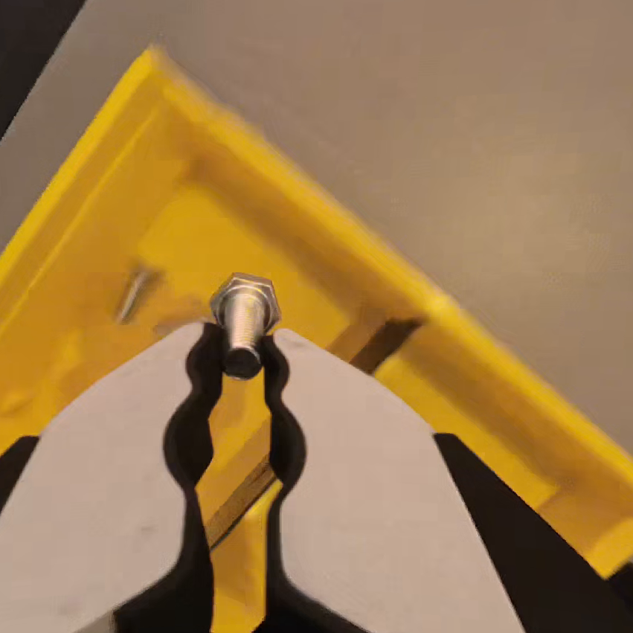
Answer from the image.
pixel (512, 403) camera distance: 276 millimetres
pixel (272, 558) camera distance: 72 millimetres
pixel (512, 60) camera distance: 315 millimetres
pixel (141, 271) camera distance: 312 millimetres
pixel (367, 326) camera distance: 325 millimetres
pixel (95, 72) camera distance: 319 millimetres
